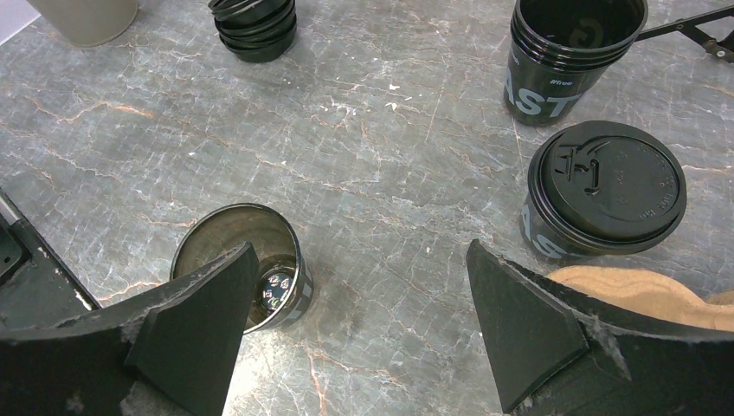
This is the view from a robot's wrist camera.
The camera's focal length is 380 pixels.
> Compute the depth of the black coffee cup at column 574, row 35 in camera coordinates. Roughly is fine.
13 inches from the camera.
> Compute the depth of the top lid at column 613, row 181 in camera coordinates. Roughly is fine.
9 inches from the camera.
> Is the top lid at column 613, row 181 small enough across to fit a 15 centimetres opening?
yes
